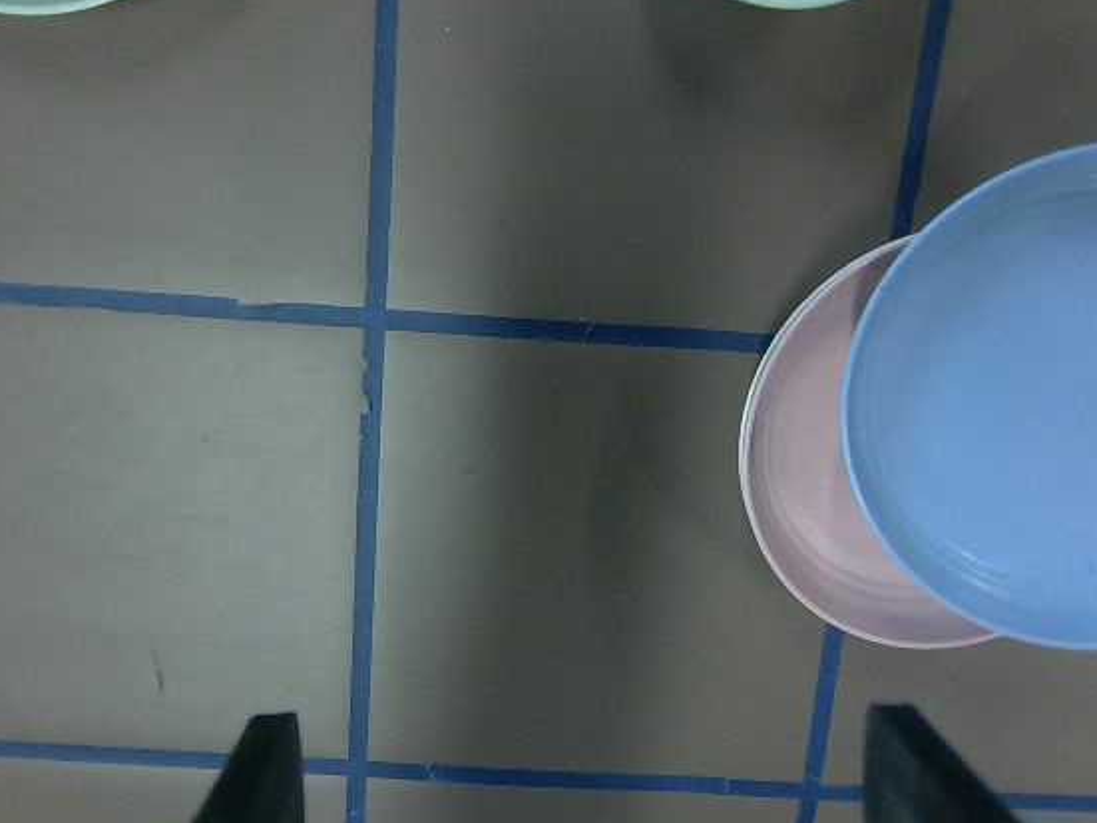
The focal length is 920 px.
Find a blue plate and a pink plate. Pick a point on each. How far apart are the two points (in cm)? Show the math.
Blue plate: pixel (992, 355), depth ≈ 43.7 cm
Pink plate: pixel (821, 545), depth ≈ 45.5 cm
Difference in the image plane ≈ 12.0 cm
Depth difference = 45.5 - 43.7 = 1.8 cm
Total distance = √(difference in the image plane² + depth difference²) = √(12.0² + 1.8²) = 12.1 cm
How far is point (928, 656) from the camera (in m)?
0.480
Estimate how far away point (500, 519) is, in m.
0.462
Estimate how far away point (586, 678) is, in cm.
48.1
